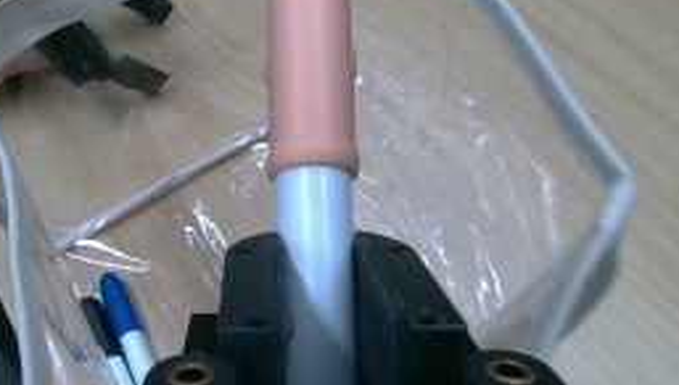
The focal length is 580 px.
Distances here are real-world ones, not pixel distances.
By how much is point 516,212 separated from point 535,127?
7.5 cm

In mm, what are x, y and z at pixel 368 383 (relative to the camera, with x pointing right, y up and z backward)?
(4, -29, -87)

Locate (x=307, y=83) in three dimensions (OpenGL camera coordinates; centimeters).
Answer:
(-0.7, 2.2, -11.9)

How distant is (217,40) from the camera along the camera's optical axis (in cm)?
48.0

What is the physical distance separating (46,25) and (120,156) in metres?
0.150

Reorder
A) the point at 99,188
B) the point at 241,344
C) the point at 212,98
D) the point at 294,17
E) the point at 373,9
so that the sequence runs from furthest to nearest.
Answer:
the point at 373,9, the point at 212,98, the point at 99,188, the point at 294,17, the point at 241,344

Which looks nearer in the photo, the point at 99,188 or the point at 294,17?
the point at 294,17

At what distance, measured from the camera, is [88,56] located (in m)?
0.389

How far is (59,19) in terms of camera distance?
28.0 centimetres

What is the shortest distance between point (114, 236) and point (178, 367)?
13.27 inches

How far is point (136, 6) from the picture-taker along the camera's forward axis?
0.474 metres

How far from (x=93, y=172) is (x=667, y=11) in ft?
1.528

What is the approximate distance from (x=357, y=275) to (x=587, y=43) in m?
0.446

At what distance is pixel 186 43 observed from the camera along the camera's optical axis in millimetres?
478

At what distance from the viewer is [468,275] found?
1.226 feet

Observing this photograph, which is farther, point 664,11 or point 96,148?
point 664,11

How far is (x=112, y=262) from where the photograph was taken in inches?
14.42

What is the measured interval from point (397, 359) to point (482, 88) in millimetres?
408

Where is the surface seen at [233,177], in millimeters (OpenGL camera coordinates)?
(-76, 10, -405)

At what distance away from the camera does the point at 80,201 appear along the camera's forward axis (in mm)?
391

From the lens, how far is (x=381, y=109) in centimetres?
44.5

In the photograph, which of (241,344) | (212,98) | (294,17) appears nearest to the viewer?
(241,344)

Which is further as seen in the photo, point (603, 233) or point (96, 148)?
point (96, 148)
